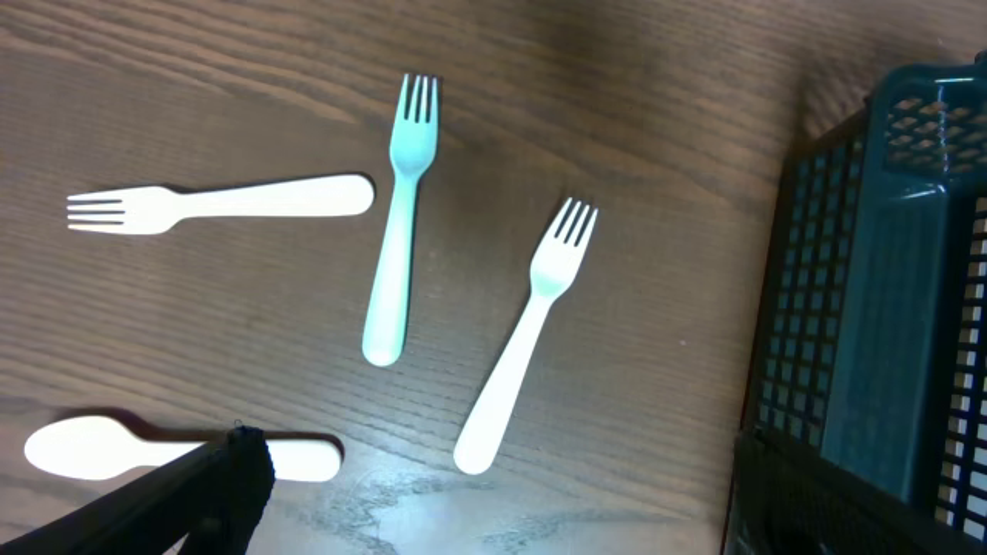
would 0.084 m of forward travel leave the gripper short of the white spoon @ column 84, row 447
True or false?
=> True.
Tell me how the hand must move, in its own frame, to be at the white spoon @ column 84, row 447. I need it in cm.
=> Left 22.2 cm / down 12.7 cm / forward 12.7 cm.
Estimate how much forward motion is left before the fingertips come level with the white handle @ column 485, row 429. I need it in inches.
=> Around 5.7 in.
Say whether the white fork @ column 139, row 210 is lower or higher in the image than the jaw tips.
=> Higher.
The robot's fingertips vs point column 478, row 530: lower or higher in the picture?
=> Higher.
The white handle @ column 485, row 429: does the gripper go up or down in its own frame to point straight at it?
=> Down.
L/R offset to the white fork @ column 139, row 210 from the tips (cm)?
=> Left 19.8 cm.
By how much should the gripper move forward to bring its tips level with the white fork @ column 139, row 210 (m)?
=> Around 0.192 m.
